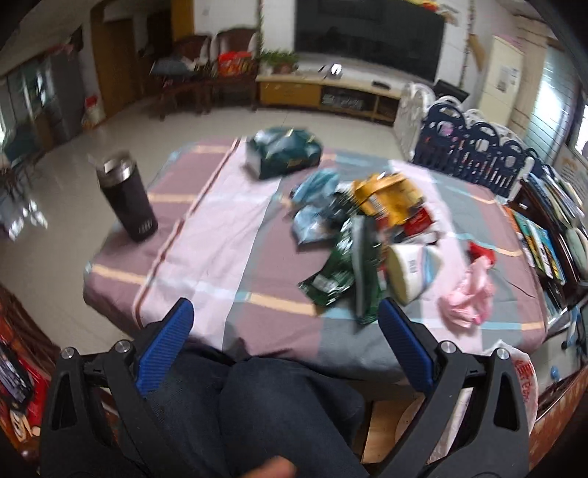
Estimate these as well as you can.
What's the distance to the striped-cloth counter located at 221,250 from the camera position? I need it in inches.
13 in

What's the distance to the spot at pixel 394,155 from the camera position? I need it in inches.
63 in

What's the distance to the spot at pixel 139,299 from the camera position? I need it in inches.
11 in

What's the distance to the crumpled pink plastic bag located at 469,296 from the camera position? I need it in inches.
10 in

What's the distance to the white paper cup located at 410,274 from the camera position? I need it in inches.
11 in

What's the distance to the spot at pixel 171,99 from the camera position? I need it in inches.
89 in

